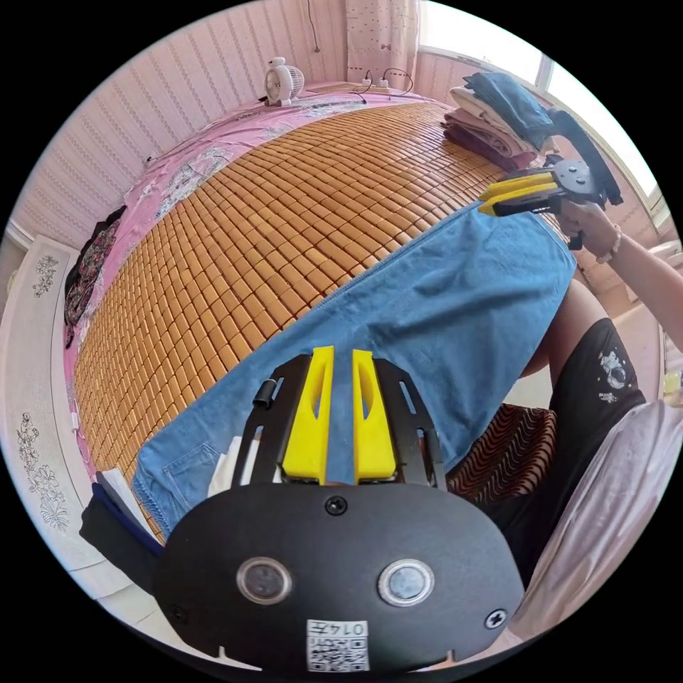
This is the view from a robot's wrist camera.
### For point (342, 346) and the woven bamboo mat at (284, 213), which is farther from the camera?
The farther one is the woven bamboo mat at (284, 213).

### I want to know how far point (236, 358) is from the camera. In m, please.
Maybe 0.279 m.

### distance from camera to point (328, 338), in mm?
About 270 mm.

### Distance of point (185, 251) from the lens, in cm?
It's about 34.1 cm away.

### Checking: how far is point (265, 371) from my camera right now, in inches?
10.5 in, roughly.

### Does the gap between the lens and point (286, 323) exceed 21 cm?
Yes.

